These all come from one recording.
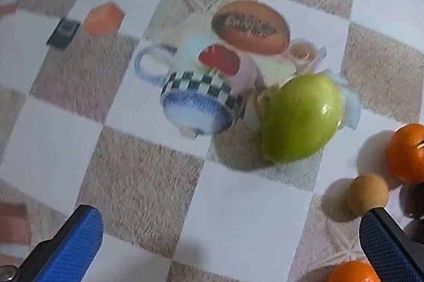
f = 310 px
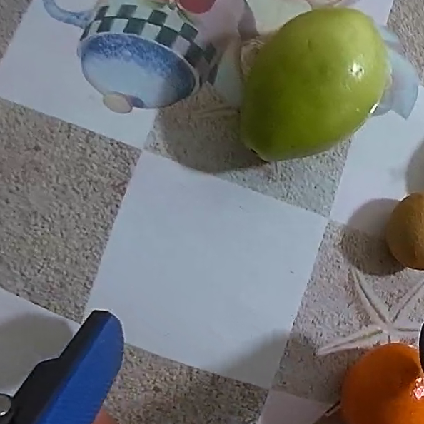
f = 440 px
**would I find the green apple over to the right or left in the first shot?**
Right

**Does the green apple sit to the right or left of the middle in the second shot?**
Right

